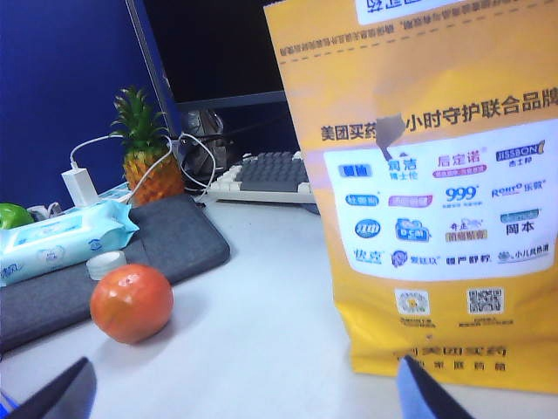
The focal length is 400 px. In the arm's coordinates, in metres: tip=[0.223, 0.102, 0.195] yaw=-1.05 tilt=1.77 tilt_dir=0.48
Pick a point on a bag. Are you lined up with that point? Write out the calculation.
Bag: at (423, 100)
Spot straight below the gripper: below the picture
Offset right in the picture ≈ 0.082 m
Offset up in the picture ≈ 0.123 m
Picture right, in the arm's axes = (cos(yaw), sin(yaw)) = (cos(-1.05), sin(-1.05)) = (0.498, -0.867)
Picture up, in the arm's axes = (-sin(yaw), cos(yaw)) = (0.867, 0.498)
Move = offset right × picture right + offset up × picture up = 0.082 × (0.498, -0.867) + 0.123 × (0.867, 0.498) = (0.147, -0.010) m
Target = tip + move = (0.223, 0.102) + (0.147, -0.010) = (0.370, 0.092) m
Distance to move = √(0.147² + (-0.010)²) = 0.147 m
Lined up (within 0.02 m)? 0.147 ≥ 0.02, so no
